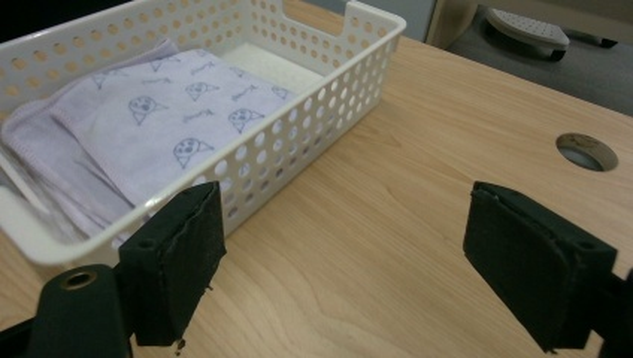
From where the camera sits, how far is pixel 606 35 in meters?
1.009

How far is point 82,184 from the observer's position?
23.7 centimetres

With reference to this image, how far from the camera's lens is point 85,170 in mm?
243

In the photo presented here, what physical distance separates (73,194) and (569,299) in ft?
0.912

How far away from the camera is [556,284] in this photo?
6.6cm

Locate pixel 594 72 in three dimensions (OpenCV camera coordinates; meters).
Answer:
(1.223, -0.466, 1.412)

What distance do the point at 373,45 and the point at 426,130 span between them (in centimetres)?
10.2

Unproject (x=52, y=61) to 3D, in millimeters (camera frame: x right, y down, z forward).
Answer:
(-211, -94, 258)

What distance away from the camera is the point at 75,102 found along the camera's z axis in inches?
10.48

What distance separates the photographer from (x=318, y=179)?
263mm

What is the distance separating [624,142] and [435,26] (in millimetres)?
1138

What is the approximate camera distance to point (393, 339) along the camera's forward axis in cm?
18.6

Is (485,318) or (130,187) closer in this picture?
(485,318)

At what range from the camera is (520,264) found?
76 mm

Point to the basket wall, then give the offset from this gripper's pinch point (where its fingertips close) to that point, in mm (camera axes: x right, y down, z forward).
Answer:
(299, 140), offset (-21, -33, 117)

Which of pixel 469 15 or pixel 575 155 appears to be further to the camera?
pixel 469 15

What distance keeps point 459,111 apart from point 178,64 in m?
0.281

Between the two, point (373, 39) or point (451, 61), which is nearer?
point (373, 39)
